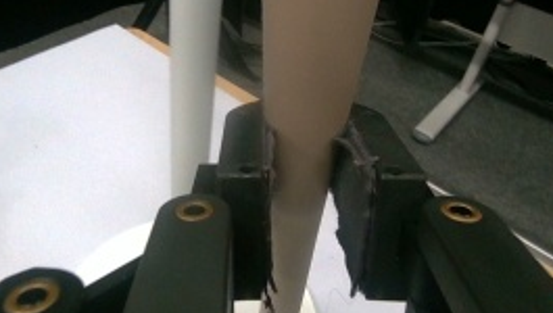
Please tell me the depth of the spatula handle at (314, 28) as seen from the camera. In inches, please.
2.9 inches
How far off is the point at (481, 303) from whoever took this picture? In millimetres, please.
57 millimetres
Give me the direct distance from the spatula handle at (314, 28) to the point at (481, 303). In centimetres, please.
4.6 centimetres
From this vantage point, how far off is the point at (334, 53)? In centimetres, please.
7.7 centimetres
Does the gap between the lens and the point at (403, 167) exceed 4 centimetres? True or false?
True
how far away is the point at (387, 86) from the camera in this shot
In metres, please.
1.699 metres
